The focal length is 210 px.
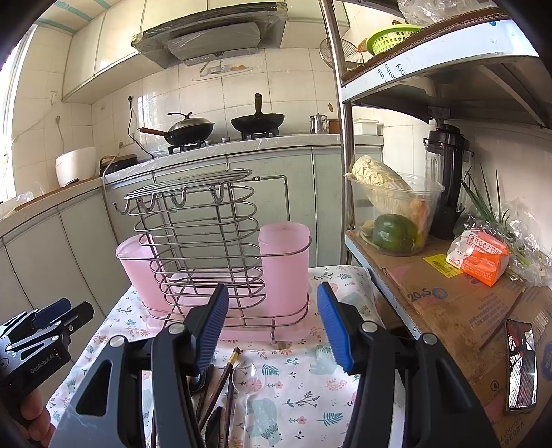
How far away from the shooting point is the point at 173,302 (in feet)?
0.96

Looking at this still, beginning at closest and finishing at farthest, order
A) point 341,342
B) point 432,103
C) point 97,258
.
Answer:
point 341,342
point 432,103
point 97,258

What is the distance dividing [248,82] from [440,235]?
1.47m

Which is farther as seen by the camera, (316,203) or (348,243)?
(316,203)

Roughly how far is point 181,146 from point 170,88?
23.84 inches

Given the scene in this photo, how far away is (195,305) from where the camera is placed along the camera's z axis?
0.31 meters

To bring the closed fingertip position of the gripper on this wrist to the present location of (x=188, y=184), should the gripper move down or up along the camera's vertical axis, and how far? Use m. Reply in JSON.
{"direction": "up", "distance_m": 0.086}

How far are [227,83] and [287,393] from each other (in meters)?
1.65

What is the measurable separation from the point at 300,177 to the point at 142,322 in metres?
0.86

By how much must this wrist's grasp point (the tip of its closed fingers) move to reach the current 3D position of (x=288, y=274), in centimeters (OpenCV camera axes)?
(1.5, 0.8, 10.3)

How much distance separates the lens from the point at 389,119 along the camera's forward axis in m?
0.79

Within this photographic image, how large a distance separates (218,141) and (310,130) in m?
0.65

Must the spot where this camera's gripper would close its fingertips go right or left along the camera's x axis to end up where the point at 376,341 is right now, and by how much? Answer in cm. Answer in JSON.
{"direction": "right", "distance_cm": 3.7}

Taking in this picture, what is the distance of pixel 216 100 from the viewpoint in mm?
1250

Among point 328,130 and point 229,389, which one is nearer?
point 229,389

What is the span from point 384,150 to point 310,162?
0.40 meters

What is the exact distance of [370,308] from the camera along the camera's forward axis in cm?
30.2

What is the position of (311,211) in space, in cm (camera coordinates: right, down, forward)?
(17.9, -11.3, 103.4)

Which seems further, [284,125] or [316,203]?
[284,125]

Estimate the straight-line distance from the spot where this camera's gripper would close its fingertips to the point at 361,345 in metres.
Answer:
0.07

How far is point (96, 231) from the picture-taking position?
0.84m

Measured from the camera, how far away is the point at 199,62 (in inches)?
43.47

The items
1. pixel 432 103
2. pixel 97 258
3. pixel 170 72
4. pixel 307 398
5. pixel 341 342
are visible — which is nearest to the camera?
pixel 341 342

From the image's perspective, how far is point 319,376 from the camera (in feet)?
0.73

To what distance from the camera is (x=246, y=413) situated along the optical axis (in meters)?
0.18

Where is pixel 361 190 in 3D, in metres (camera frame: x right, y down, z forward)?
(0.207, -0.106, 0.469)

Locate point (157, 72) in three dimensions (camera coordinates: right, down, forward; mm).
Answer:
(-900, -1248, 1089)
